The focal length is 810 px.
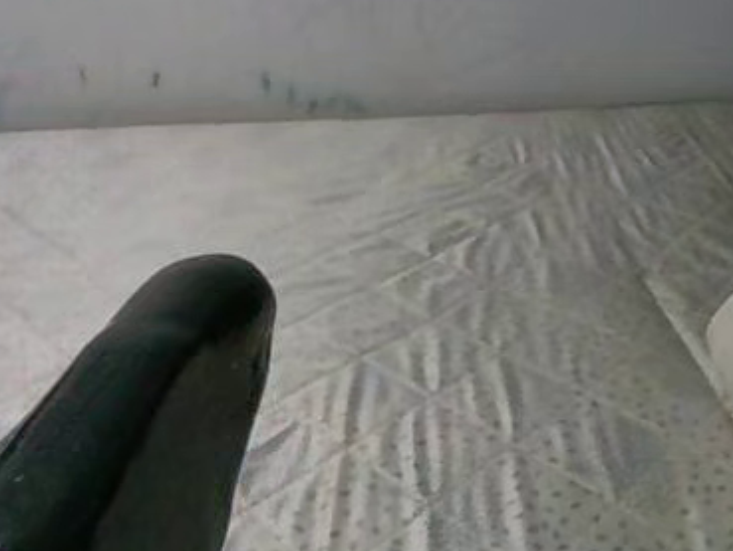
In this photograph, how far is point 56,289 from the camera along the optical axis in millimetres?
961

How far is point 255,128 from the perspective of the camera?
1.35m

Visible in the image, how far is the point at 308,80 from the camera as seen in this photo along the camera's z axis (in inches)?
53.68

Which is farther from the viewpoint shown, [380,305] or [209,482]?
[380,305]

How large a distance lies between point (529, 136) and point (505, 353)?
54.4 centimetres

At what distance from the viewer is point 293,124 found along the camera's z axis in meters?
1.35

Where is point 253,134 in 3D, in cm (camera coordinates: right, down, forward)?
(-17.8, -22.8, 132.8)

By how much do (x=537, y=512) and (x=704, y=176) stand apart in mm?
644

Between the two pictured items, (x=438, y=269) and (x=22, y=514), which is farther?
(x=438, y=269)

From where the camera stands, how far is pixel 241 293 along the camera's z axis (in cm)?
9.6

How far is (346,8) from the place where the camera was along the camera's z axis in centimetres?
130.0

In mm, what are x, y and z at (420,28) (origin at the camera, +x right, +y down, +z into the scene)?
(89, -401, 1301)

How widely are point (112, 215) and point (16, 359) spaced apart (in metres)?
0.31

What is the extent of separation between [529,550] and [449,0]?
0.95 m

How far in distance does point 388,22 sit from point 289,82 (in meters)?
0.20

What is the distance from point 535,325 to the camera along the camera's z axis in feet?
2.66

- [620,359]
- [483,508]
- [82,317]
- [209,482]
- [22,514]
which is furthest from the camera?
[82,317]

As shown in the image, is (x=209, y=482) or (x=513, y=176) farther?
(x=513, y=176)

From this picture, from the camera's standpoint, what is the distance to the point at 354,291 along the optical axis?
898mm

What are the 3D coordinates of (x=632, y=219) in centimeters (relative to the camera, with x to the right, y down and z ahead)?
(33.3, -7.0, 97.6)

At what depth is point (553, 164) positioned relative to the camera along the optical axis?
1.13m

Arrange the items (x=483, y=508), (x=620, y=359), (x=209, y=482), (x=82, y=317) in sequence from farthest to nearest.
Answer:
(x=82, y=317) → (x=620, y=359) → (x=483, y=508) → (x=209, y=482)

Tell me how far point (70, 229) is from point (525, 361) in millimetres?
634
